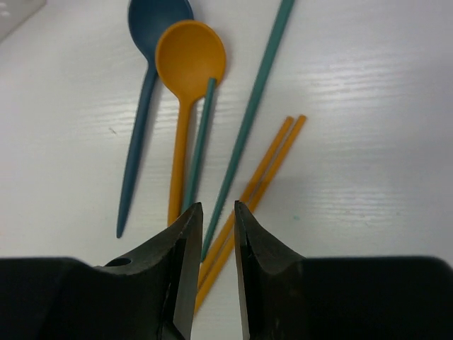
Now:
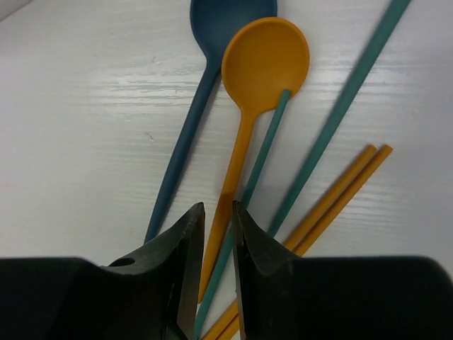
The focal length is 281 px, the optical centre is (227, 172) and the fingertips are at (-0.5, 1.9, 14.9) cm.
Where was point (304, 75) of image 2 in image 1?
[223, 65]
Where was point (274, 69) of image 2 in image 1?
[197, 62]
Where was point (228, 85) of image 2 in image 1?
[164, 78]
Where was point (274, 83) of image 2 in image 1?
[201, 73]
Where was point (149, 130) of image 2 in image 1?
[111, 126]
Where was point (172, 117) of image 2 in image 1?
[127, 113]
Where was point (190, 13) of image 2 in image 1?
[127, 23]
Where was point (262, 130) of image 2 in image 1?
[198, 114]
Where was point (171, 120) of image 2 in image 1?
[127, 115]
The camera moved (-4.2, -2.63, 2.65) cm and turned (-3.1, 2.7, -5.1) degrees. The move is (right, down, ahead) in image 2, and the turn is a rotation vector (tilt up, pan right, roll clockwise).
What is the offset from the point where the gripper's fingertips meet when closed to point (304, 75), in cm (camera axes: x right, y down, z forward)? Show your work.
In image 1: (223, 65)
Lens distortion: small
Corrected for the turn = (223, 65) rotated by (3.1, -2.7, 5.1) degrees = (220, 47)
Shift in x = 220 - 304 = -84 px
Pixels from centre = 220 - 227 = -7 px
Depth = (focal length * move right - pixels from centre * move ahead) / shift = (281 * (-4.2) - (-7) * 2.65) / (-84) = (-1180.2 - (-18.55)) / (-84) = -1161.65 / (-84) = 13.8 cm
Right of the camera = (x - centre x) * depth / focal length = (304 - 227) * 13.8 / 281 = 3.8 cm
Down from the camera = (y - centre y) * depth / focal length = (75 - 172) * 13.8 / 281 = -4.8 cm
From the fingertips = (right, down, depth) - fingertips = (3.8, -4.8, 13.8) - (-0.5, 1.9, 14.9) = (4.3, -6.7, -1.1) cm
Would closing now pinch that exact spot? no
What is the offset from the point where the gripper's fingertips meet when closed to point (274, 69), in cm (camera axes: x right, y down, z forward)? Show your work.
In image 1: (197, 62)
Lens distortion: small
Corrected for the turn = (197, 62) rotated by (3.1, -2.7, 5.1) degrees = (194, 41)
Shift in x = 194 - 274 = -80 px
Pixels from centre = 194 - 227 = -33 px
Depth = (focal length * move right - pixels from centre * move ahead) / shift = (281 * (-4.2) - (-33) * 2.65) / (-80) = (-1180.2 - (-87.45)) / (-80) = -1092.75 / (-80) = 13.7 cm
Right of the camera = (x - centre x) * depth / focal length = (274 - 227) * 13.7 / 281 = 2.3 cm
Down from the camera = (y - centre y) * depth / focal length = (69 - 172) * 13.7 / 281 = -5.0 cm
From the fingertips = (right, down, depth) - fingertips = (2.3, -5.0, 13.7) - (-0.5, 1.9, 14.9) = (2.8, -6.9, -1.2) cm
Would closing now pinch that exact spot? no
